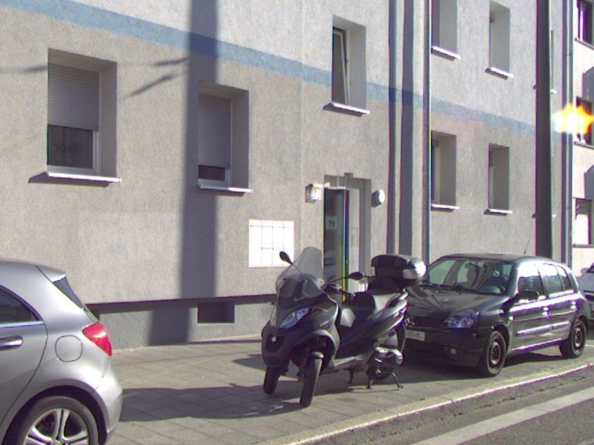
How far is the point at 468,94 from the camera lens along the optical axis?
1642 centimetres

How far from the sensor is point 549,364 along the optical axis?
10175 millimetres

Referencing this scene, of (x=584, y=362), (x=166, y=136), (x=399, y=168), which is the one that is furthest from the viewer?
(x=399, y=168)

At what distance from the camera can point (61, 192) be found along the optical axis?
8.42 meters

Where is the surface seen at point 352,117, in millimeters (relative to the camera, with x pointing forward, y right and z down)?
(13242, 926, -1772)

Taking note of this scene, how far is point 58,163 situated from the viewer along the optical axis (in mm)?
8853

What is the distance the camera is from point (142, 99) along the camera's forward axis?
943cm

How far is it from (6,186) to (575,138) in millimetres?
16638

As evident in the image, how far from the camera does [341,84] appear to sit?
14.1 metres

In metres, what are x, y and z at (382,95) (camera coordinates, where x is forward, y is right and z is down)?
(14.00, 1.51, -2.26)

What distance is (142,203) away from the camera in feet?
30.8

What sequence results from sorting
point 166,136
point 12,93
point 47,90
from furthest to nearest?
point 166,136 → point 47,90 → point 12,93

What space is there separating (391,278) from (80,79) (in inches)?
179

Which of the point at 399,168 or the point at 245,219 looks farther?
the point at 399,168

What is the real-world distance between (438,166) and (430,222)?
2.04 m

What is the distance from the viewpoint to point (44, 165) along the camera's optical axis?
825 centimetres

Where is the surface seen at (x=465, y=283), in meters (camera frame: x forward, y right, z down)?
(11.24, 2.38, 0.86)

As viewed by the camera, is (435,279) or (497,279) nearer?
(435,279)

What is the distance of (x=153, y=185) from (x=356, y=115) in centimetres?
495

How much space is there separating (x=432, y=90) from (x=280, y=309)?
8802mm

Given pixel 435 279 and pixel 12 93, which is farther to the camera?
pixel 435 279

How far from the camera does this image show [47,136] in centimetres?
903

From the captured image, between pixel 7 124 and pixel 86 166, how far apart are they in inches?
59.8
